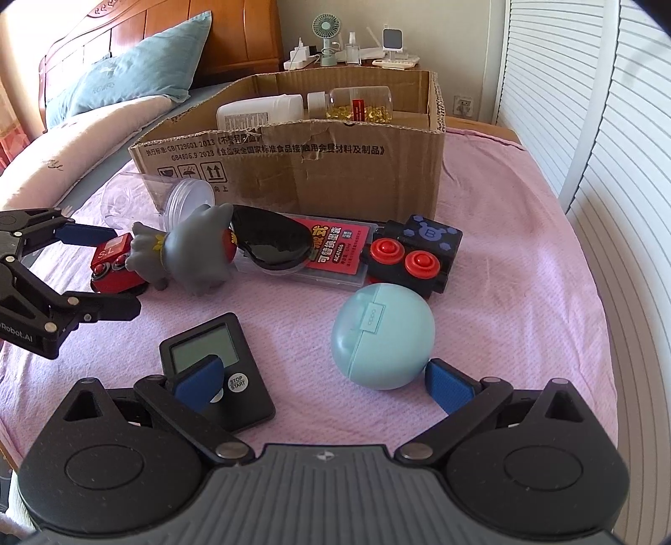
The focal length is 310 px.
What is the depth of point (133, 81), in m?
0.773
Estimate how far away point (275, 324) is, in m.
0.180
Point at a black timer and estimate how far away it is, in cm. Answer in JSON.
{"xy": [249, 404], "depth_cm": 14.1}
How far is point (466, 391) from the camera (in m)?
0.095
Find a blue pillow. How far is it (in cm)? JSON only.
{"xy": [134, 71], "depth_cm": 76.4}
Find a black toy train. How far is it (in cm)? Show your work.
Position in the image: (413, 255)
Edges: (372, 240), (451, 267)
Apparent size = sqrt((451 - 372)^2 + (267 - 240)^2) = 83 px
Real size ≈ 4.8 cm
Depth = focal length * real size / apparent size = 310 * 4.8 / 83 = 17.9 cm
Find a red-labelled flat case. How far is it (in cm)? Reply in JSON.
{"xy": [331, 251], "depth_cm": 20.1}
